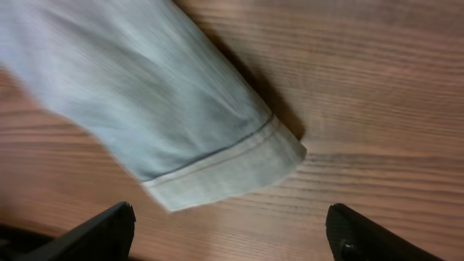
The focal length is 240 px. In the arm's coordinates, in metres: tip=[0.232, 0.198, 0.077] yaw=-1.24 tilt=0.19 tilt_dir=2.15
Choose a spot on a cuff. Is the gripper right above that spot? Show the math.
Cuff: pixel (250, 166)
Where the gripper would land: (248, 140)
Gap right in the picture ~ 0.002 m
Gap up in the picture ~ -0.018 m
Picture right, in the arm's axes = (cos(yaw), sin(yaw)) = (cos(-1.24), sin(-1.24)) = (0.325, -0.946)
Picture up, in the arm's axes = (-sin(yaw), cos(yaw)) = (0.946, 0.325)
Move = gap right * picture right + gap up * picture up = 0.002 * (0.325, -0.946) + (-0.018) * (0.946, 0.325) = (-0.016, -0.008) m
Target = tip + move = (0.232, 0.198) + (-0.016, -0.008) = (0.216, 0.190) m
Distance to move = sqrt((-0.016)**2 + (-0.008)**2) = 0.018 m
Lined up (within 0.02 m)? 0.018 < 0.02, so yes
